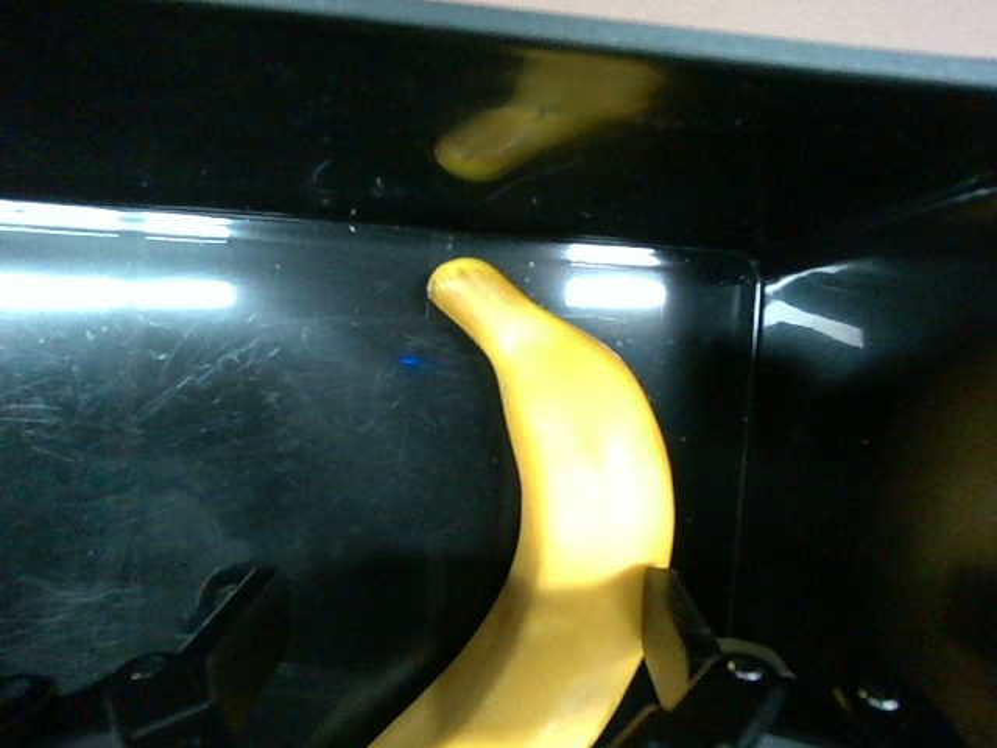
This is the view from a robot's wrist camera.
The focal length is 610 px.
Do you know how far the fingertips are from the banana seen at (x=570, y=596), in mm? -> 32
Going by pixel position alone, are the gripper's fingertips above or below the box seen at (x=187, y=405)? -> below
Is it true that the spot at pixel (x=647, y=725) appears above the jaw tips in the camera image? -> no
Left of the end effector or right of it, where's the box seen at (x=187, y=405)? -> left
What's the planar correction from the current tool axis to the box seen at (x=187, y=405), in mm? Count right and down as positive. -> -77, -55
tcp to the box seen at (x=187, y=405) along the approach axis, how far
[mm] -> 6
